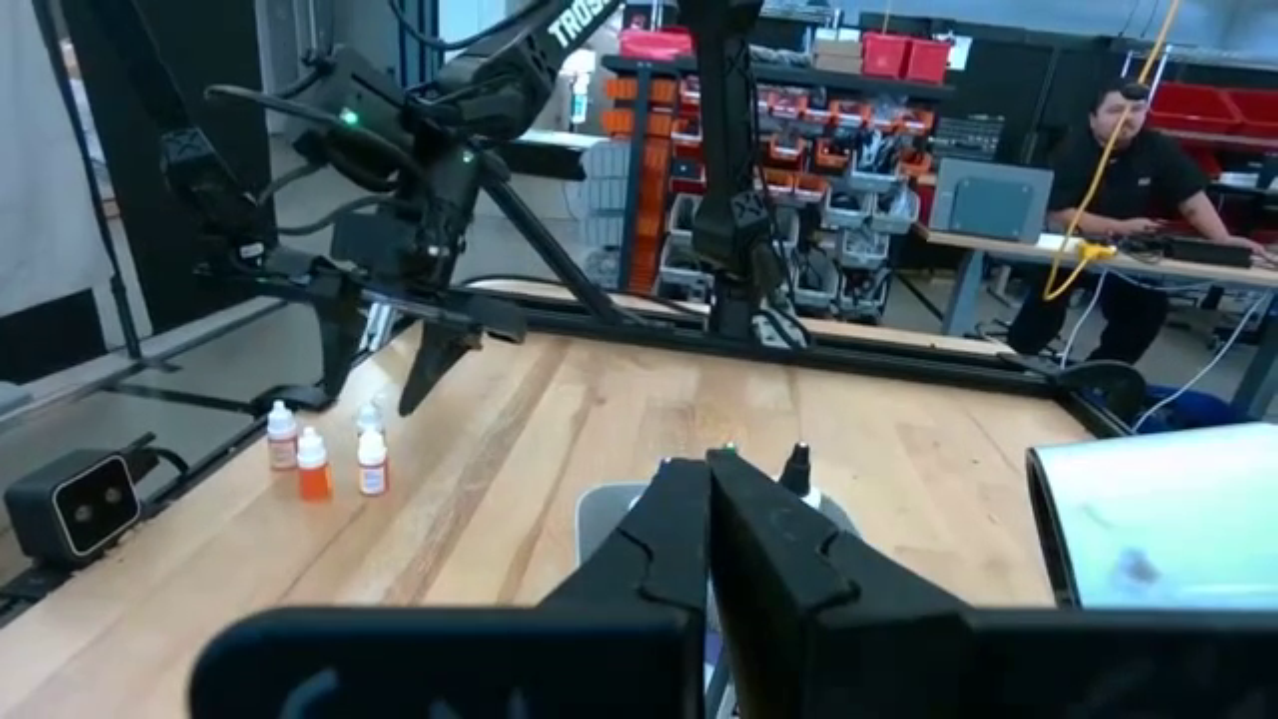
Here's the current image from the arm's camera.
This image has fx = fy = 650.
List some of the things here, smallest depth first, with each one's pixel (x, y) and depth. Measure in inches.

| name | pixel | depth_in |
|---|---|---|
| small dropper bottle | [314, 468] | 16.4 |
| small dropper bottle | [282, 424] | 17.4 |
| red plastic bin | [927, 62] | 80.1 |
| red plastic bin | [883, 54] | 80.2 |
| cardboard box | [851, 48] | 80.6 |
| cardboard box | [847, 64] | 81.1 |
| gray computer monitor | [977, 198] | 82.2 |
| orange storage bin | [847, 114] | 82.4 |
| orange storage bin | [827, 158] | 84.9 |
| orange storage bin | [783, 150] | 85.4 |
| orange storage bin | [809, 188] | 86.8 |
| orange storage bin | [616, 122] | 102.9 |
| red plastic bin | [1175, 106] | 136.9 |

